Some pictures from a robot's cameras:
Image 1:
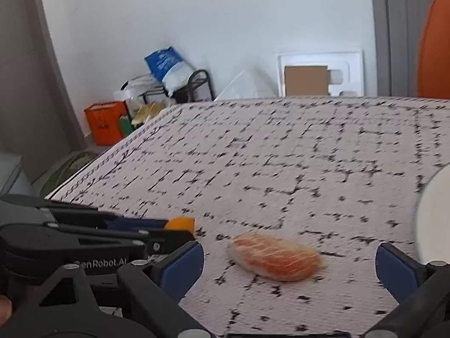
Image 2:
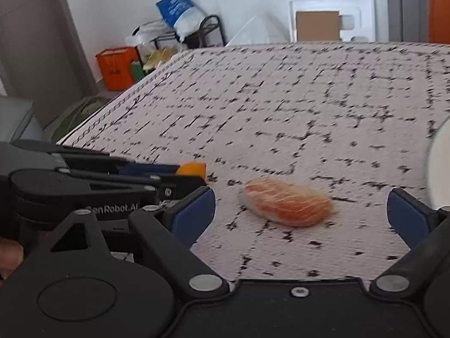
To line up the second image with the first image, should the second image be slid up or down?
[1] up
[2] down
2
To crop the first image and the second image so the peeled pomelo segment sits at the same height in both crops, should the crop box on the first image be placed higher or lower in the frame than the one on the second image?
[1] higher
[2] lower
2
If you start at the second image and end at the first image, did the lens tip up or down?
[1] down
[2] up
2
